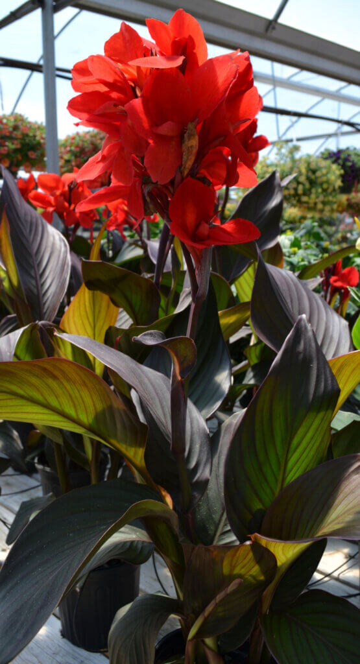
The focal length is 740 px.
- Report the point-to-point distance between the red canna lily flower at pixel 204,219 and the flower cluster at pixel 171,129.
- About 9.3 cm
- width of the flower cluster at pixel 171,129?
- About 20.2 cm
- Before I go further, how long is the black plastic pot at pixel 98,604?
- About 16.5 cm
